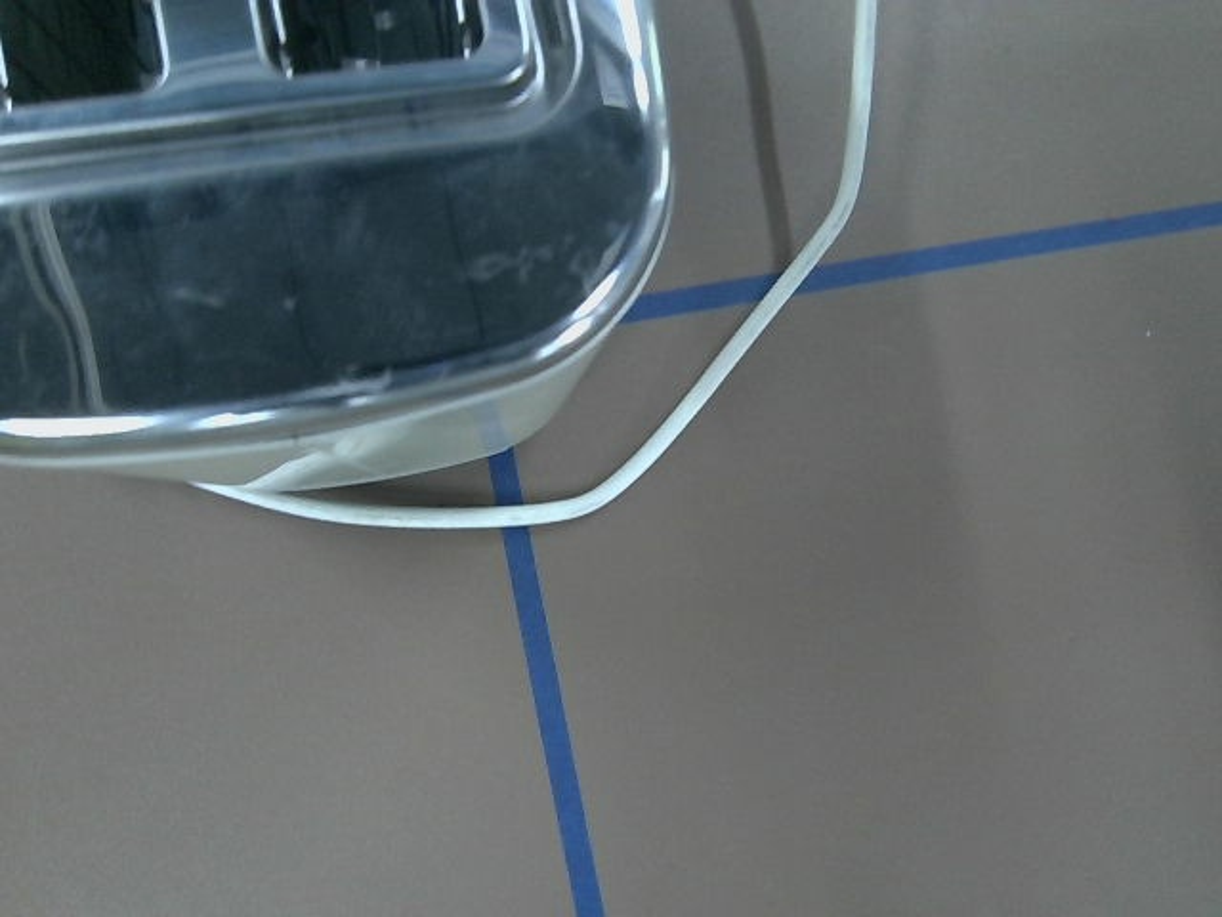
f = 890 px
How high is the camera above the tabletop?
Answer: roughly 13.0 inches
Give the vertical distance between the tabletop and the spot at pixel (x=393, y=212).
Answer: roughly 7.2 inches
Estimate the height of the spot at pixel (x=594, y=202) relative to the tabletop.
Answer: roughly 7.2 inches
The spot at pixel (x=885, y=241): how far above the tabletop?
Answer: roughly 0.0 inches
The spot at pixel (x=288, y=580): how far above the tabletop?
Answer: roughly 0.0 inches
